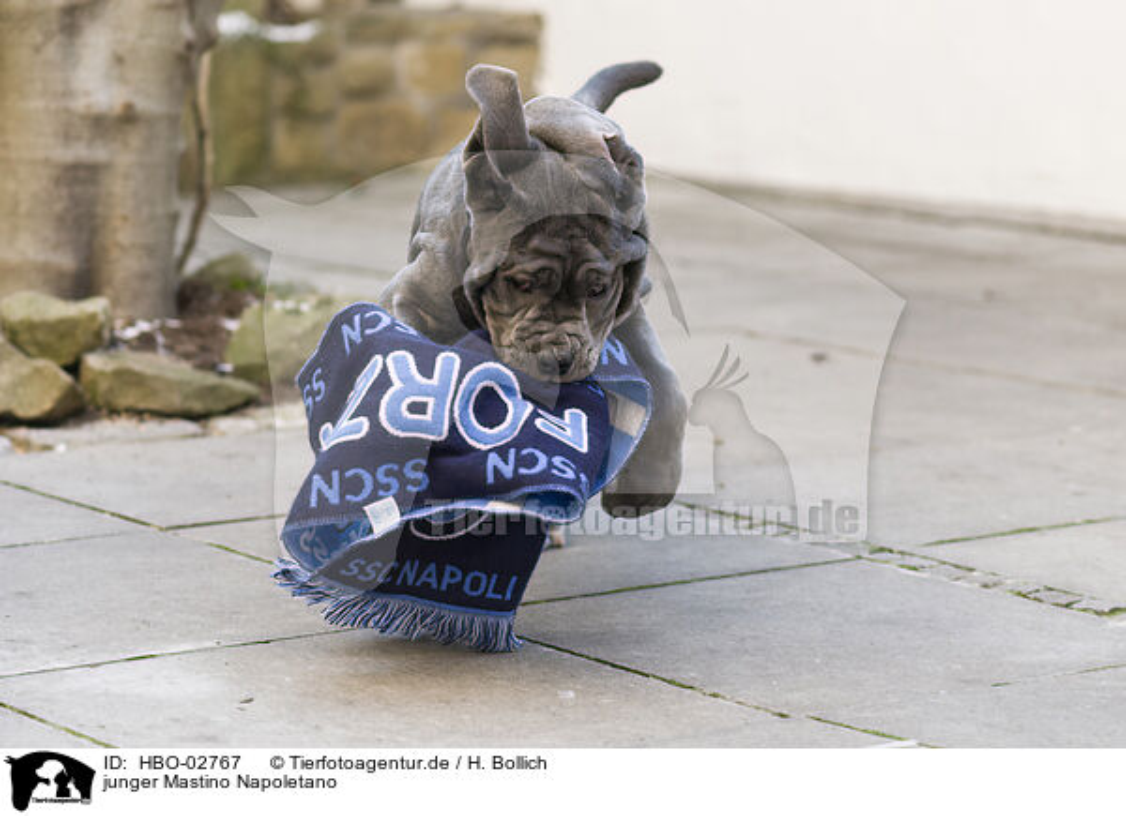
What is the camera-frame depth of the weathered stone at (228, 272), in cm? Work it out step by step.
Opposite edges: (185, 278), (263, 281)
Actual size parallel to the image plane ≈ 35.8 cm
Apparent size = √((263 − 185)² + (281 − 278)²) = 78 px
Focal length ≈ 1830 px
Distance from the camera = focal length × actual size / apparent size = 1830 × 35.8 / 78 = 839.9 cm
